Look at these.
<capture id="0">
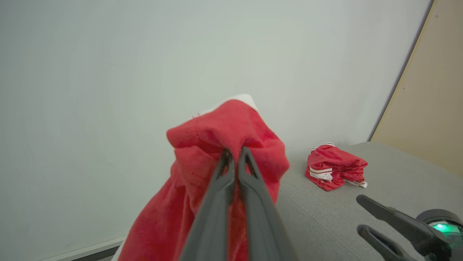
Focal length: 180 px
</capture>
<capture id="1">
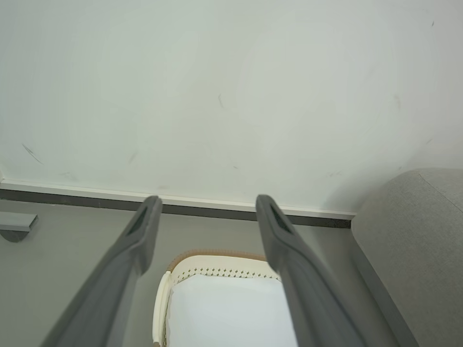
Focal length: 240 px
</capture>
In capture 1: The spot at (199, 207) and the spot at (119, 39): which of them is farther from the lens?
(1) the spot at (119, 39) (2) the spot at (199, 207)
(2)
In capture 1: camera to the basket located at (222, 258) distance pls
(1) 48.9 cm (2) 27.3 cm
(1)
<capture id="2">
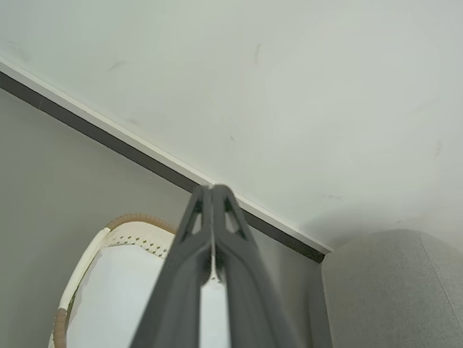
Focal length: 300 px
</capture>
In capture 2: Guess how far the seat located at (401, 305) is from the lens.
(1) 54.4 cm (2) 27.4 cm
(1)
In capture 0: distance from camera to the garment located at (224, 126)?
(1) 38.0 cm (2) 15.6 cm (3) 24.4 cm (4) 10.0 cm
(4)
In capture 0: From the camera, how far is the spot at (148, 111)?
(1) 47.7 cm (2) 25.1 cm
(1)
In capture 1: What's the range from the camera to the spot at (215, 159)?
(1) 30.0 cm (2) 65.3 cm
(2)
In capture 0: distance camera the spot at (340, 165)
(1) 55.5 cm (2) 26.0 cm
(1)
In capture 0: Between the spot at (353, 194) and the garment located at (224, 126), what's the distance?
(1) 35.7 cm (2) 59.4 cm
(2)
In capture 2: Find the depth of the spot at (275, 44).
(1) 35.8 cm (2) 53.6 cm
(2)
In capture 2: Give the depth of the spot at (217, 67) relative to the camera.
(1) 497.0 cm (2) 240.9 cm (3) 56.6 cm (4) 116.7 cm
(3)
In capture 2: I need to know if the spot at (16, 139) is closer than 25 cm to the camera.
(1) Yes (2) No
(2)
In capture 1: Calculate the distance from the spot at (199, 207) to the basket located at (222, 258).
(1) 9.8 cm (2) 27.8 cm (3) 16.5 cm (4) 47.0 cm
(2)
